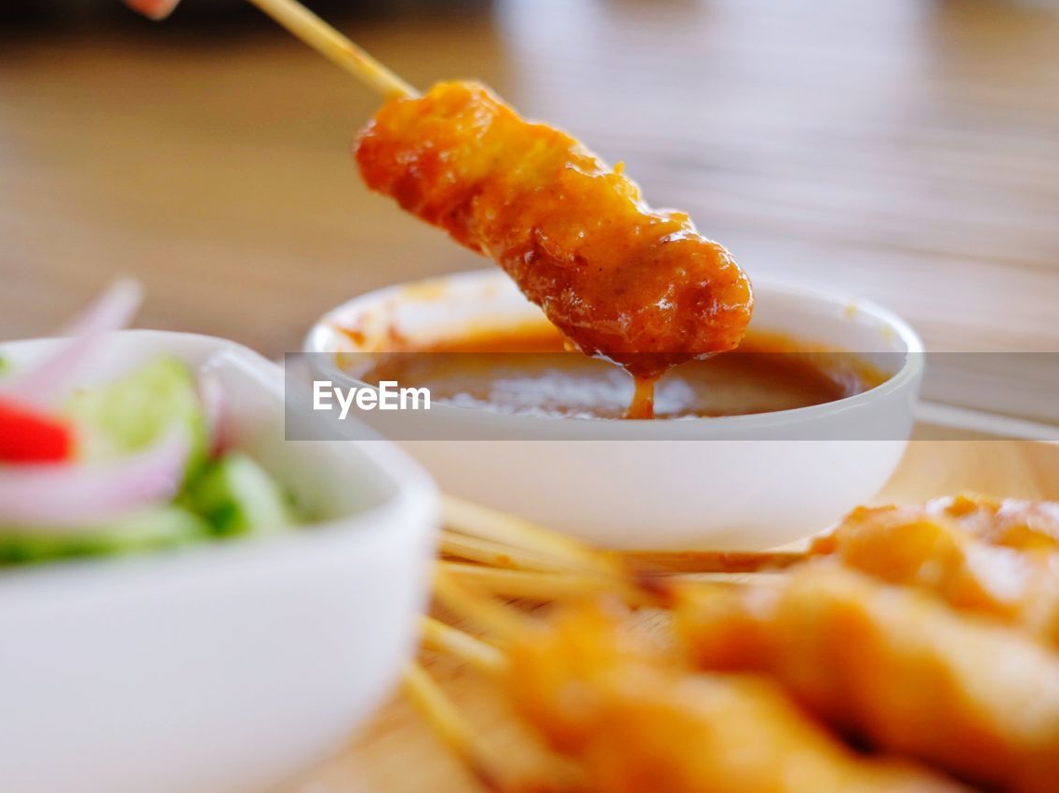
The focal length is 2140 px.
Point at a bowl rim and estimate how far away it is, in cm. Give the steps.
Position in the image: (646, 426)
Edges: (302, 350), (918, 377)
Size in pixels = sqrt((918 - 302)**2 + (377 - 350)**2) = 617 px
Actual size ~ 10.4 cm
Distance from the camera = focal length * actual size / size in pixels = 2140 * 10.4 / 617 = 36.1 cm
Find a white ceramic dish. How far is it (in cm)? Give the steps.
Position in the image: (649, 455)
Edges: (319, 374), (896, 455)
Size in pixels = sqrt((896 - 319)**2 + (455 - 374)**2) = 583 px
Actual size ~ 9.3 cm
Distance from the camera = focal length * actual size / size in pixels = 2140 * 9.3 / 583 = 34.1 cm
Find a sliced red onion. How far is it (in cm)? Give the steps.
Position in the image: (74, 348)
Edges: (15, 401), (140, 286)
Size in pixels = sqrt((140 - 15)**2 + (401 - 286)**2) = 170 px
Actual size ~ 2.1 cm
Distance from the camera = focal length * actual size / size in pixels = 2140 * 2.1 / 170 = 26.4 cm
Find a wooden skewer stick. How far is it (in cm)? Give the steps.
Position in the image: (531, 583)
Edges: (438, 568), (632, 592)
Size in pixels = sqrt((632 - 438)**2 + (592 - 568)**2) = 195 px
Actual size ~ 2.7 cm
Distance from the camera = focal length * actual size / size in pixels = 2140 * 2.7 / 195 = 29.6 cm
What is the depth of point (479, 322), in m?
0.430
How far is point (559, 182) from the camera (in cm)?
36.5
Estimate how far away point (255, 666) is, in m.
0.239
